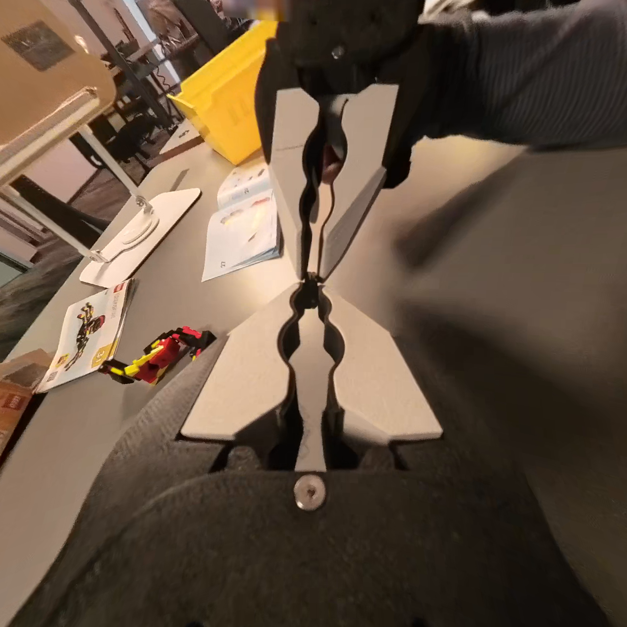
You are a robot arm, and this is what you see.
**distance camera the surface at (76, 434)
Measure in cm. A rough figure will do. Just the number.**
25

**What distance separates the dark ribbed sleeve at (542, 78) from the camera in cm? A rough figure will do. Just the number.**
19

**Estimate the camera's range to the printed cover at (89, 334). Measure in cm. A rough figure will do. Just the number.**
33

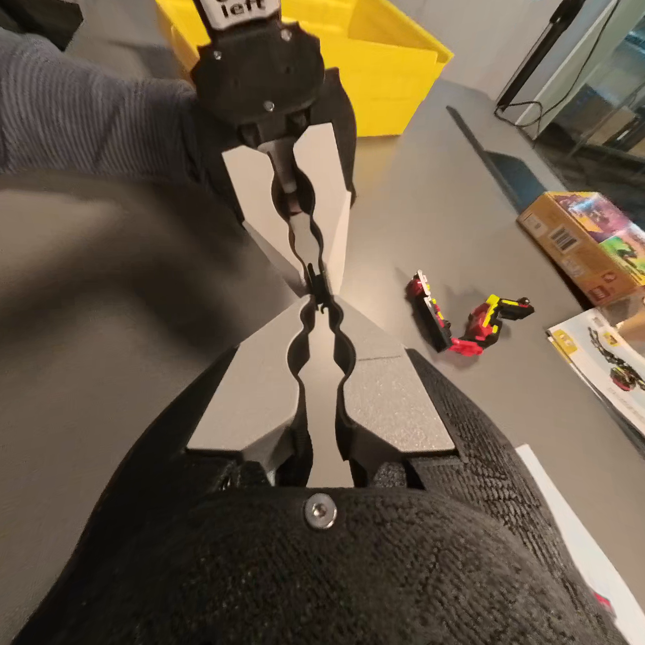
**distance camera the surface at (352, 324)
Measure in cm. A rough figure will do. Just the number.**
11

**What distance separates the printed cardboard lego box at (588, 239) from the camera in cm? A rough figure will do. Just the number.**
33

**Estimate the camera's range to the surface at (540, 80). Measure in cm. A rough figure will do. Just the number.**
238

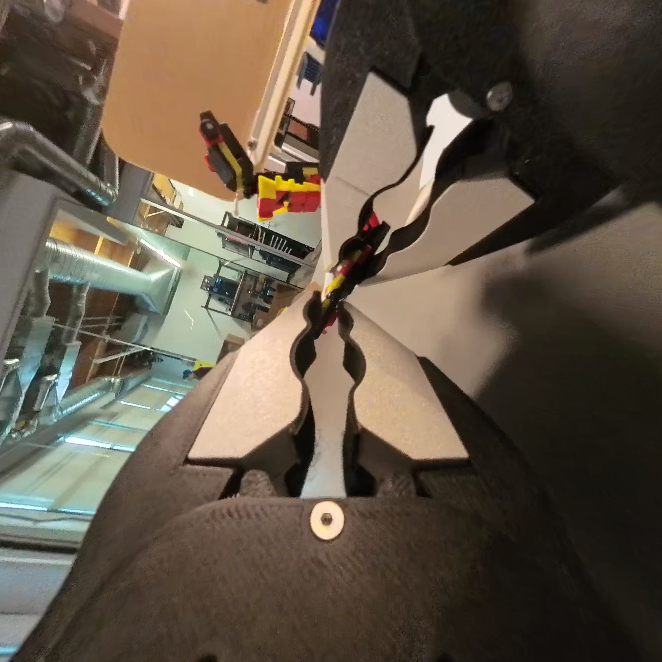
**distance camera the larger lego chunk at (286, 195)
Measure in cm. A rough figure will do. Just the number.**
15

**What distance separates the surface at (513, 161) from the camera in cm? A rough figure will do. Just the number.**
9

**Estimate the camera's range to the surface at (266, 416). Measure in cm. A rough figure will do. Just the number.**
7

